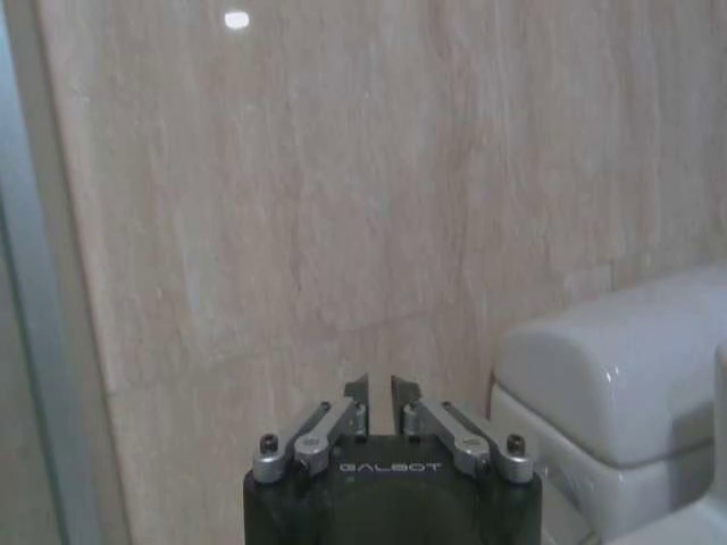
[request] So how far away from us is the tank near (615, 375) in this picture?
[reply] 267 millimeters
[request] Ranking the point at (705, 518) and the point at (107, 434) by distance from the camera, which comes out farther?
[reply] The point at (107, 434)
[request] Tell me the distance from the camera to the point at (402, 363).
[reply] 402 millimeters
